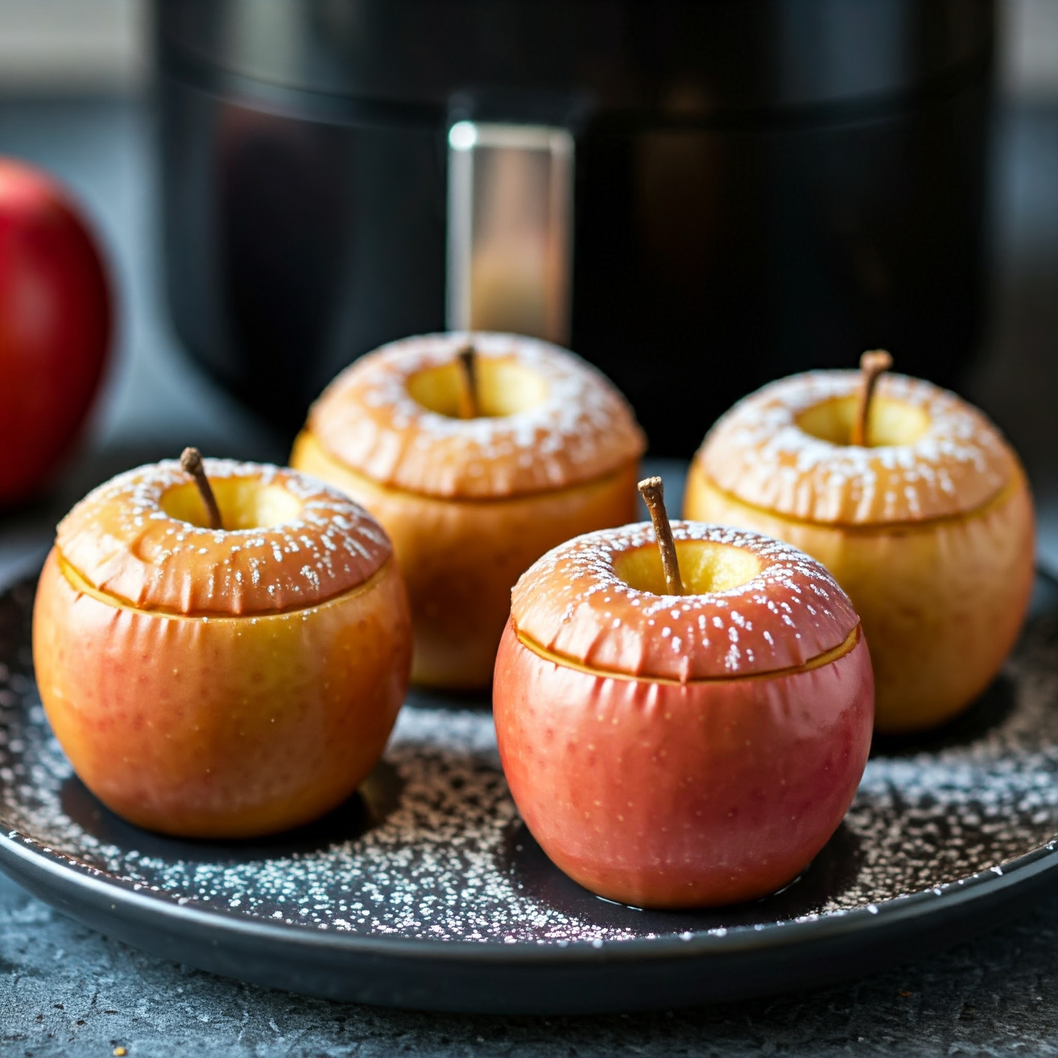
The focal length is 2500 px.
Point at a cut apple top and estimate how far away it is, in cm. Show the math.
Pixel: (692, 626)
Edge pixels: (511, 601), (854, 610)
Apparent size = sqrt((854 - 511)**2 + (610 - 601)**2) = 343 px
Actual size ~ 7.0 cm
Distance from the camera = focal length * actual size / apparent size = 2500 * 7.0 / 343 = 51.0 cm
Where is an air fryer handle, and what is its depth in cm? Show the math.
Pixel: (510, 229)
Edge pixels: (506, 125), (514, 332)
Apparent size = sqrt((514 - 506)**2 + (332 - 125)**2) = 207 px
Actual size ~ 6.0 cm
Distance from the camera = focal length * actual size / apparent size = 2500 * 6.0 / 207 = 72.5 cm
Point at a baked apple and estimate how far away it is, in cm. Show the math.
Pixel: (680, 712)
Edge pixels: (617, 531), (747, 899)
Apparent size = sqrt((747 - 617)**2 + (899 - 531)**2) = 390 px
Actual size ~ 8.0 cm
Distance from the camera = focal length * actual size / apparent size = 2500 * 8.0 / 390 = 51.3 cm
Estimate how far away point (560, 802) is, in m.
0.52
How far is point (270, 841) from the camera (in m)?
0.55
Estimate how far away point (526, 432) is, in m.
0.60
